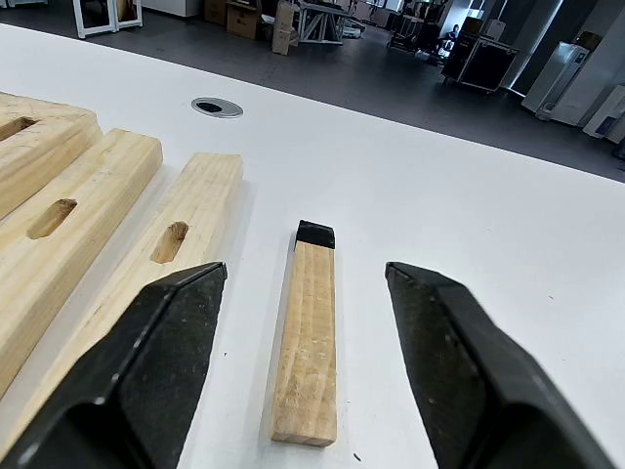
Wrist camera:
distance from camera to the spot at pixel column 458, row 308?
0.065 m
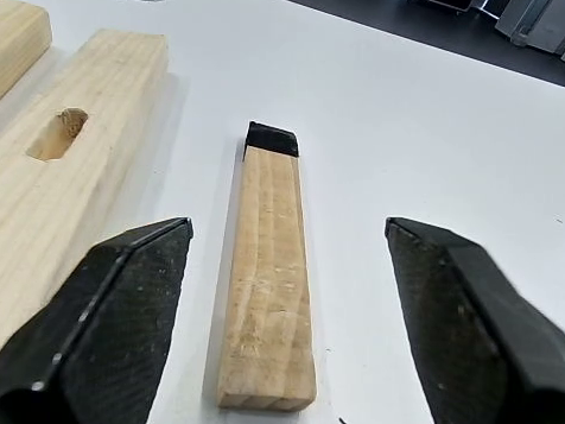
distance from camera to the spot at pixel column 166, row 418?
0.094 m
